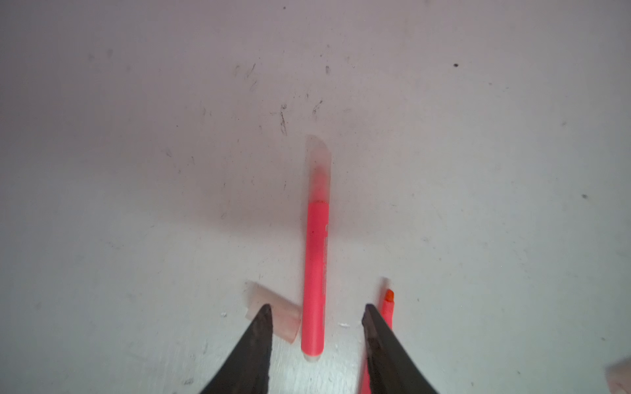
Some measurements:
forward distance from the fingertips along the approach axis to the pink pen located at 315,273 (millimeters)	49
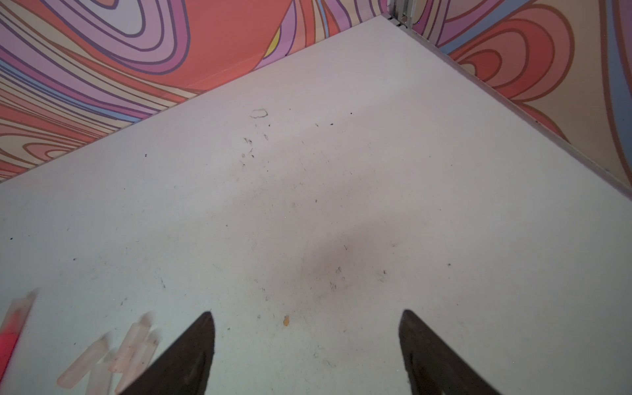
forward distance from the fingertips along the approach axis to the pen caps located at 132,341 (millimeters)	73
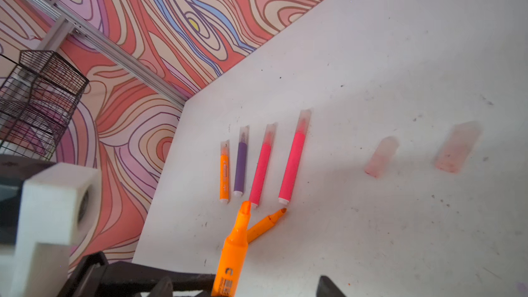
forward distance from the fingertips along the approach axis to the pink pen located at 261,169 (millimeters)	233
